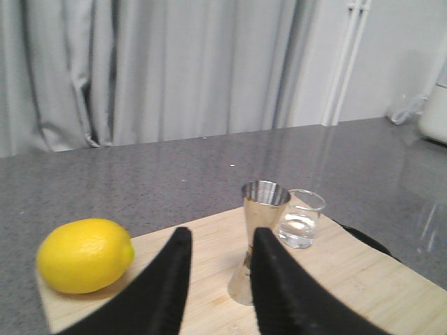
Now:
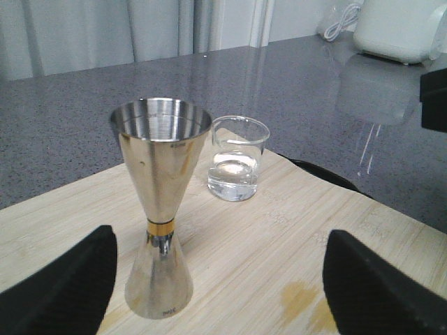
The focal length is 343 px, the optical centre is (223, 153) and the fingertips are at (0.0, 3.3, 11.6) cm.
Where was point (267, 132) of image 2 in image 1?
[324, 203]
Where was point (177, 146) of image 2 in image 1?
[272, 208]
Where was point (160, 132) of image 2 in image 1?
[263, 199]
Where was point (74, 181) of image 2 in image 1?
[193, 220]
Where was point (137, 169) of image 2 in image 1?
[250, 217]
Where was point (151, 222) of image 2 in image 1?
[251, 247]
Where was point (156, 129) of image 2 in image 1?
[261, 197]
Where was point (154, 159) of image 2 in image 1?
[261, 213]
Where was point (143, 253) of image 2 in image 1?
[242, 266]
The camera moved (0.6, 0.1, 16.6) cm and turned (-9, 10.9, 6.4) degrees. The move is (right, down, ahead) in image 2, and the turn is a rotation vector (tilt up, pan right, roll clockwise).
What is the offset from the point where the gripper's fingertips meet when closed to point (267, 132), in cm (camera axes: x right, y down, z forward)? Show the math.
Same point in image 1: (324, 203)
Lens distortion: small, but there's too little parallax to triangulate reliably
Estimated depth ≈ 28.6 cm
Right of the camera = (x − centre x) × depth ÷ focal length = (267 − 223) × 28.6 ÷ 343 = 3.7 cm
Down from the camera = (y − centre y) × depth ÷ focal length = (132 − 153) × 28.6 ÷ 343 = -1.8 cm
Offset = (right, down, depth) − fingertips = (3.7, -1.8, 28.6) − (0.0, 3.3, 11.6) = (3.7, -5.1, 17.0) cm
If I closed now, would that point be between the fingertips? no
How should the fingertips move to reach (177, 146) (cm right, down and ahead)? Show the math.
Same point in image 1: (272, 208)
Lens distortion: small
Corrected for the turn = (272, 208) rotated by (9, -10.9, -6.4) degrees = (209, 151)
Parallax in x = 209 − 177 = 32 px
Pixels from centre = 209 − 223 = -14 px
Depth = (focal length × move right − pixels from centre × move ahead) ÷ parallax = (343 × 0.6 − (-14) × 16.6) ÷ 32 = (205.8 − (-232.4)) ÷ 32 = 438.2 ÷ 32 = 13.7 cm
Right of the camera = (x − centre x) × depth ÷ focal length = (177 − 223) × 13.7 ÷ 343 = -1.8 cm
Down from the camera = (y − centre y) × depth ÷ focal length = (146 − 153) × 13.7 ÷ 343 = -0.3 cm
Offset = (right, down, depth) − fingertips = (-1.8, -0.3, 13.7) − (0.0, 3.3, 11.6) = (-1.8, -3.6, 2.1) cm
If I closed now, would that point be between the fingertips? no
